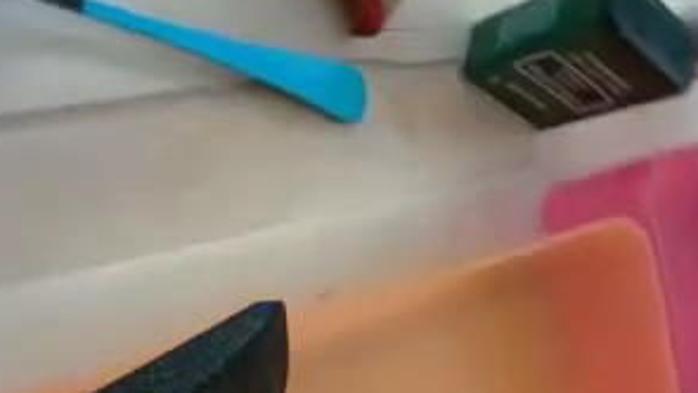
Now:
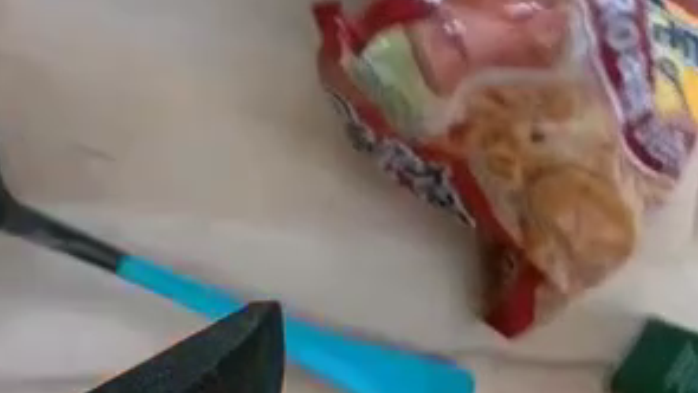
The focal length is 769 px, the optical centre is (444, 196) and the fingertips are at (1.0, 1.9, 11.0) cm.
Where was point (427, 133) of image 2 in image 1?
out of view
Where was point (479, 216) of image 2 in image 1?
out of view
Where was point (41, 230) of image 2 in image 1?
out of view
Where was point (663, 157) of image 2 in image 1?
out of view
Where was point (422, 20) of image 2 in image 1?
out of view
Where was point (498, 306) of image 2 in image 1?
[360, 19]
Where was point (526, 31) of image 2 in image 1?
out of view
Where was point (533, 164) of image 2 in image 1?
out of view
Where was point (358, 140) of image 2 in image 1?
out of view
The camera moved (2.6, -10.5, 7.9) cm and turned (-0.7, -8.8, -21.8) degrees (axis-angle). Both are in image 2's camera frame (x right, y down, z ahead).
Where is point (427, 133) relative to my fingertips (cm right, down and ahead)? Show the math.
Match in image 1: out of view, so can't triangulate
Depth by eye ≈ 16.0 cm
Right of the camera = (x − centre x) × depth / focal length = (427 − 444) × 16.0 / 769 = -0.4 cm
Down from the camera = (y − centre y) × depth / focal length = (133 − 196) × 16.0 / 769 = -1.3 cm
From the fingertips = (right, down, depth) − fingertips = (-0.4, -1.3, 16.0) − (1.0, 1.9, 11.0) = (-1.4, -3.2, 5.0) cm
Is that point where the fingertips would close? no
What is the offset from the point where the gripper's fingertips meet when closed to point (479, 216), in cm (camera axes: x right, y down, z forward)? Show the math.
Match in image 1: out of view, so can't triangulate
Depth by eye ≈ 19.0 cm
Right of the camera = (x − centre x) × depth / focal length = (479 − 444) × 19.0 / 769 = 0.9 cm
Down from the camera = (y − centre y) × depth / focal length = (216 − 196) × 19.0 / 769 = 0.5 cm
From the fingertips = (right, down, depth) − fingertips = (0.9, 0.5, 19.0) − (1.0, 1.9, 11.0) = (-0.1, -1.4, 8.0) cm
Is that point where the fingertips would close? no
